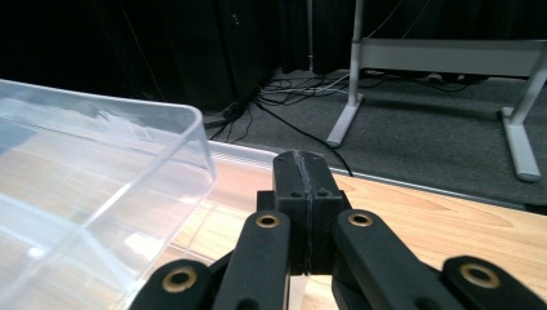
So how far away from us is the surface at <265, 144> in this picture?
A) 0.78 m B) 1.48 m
B)
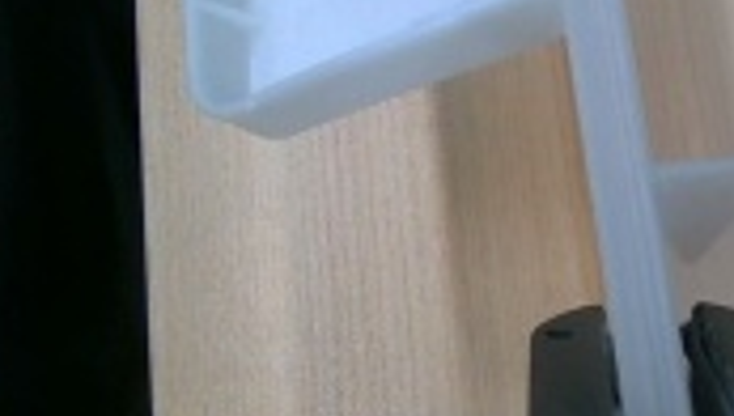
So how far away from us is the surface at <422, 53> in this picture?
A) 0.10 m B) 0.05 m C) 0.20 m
A)
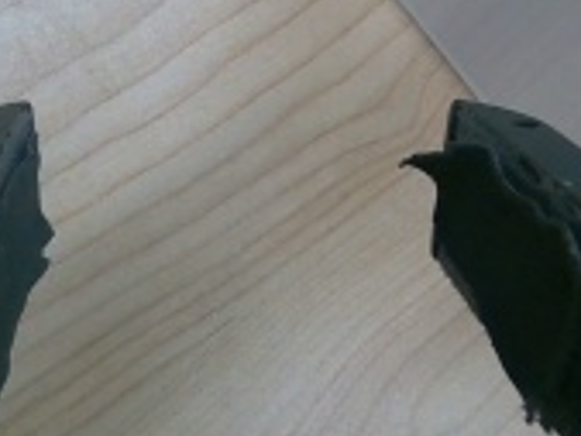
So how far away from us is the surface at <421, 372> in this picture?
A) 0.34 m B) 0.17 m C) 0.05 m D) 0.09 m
B)
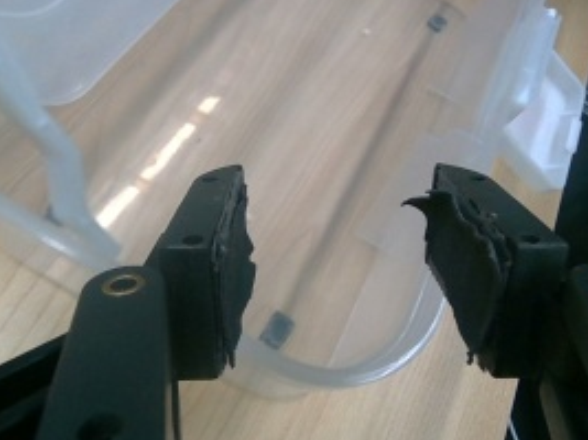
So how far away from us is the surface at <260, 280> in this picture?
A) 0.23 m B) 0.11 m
A)
